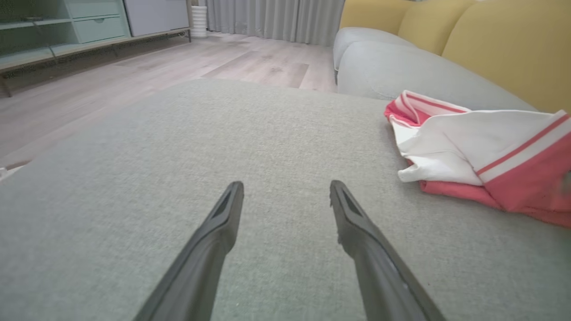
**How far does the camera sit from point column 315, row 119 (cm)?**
Roughly 30.0 centimetres.

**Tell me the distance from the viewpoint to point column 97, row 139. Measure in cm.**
About 24.4 centimetres.

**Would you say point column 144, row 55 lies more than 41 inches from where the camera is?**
yes

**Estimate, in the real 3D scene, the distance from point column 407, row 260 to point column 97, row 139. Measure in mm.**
The distance is about 331 millimetres.

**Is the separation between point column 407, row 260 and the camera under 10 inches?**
yes

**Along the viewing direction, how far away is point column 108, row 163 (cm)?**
It's about 21.1 centimetres away.

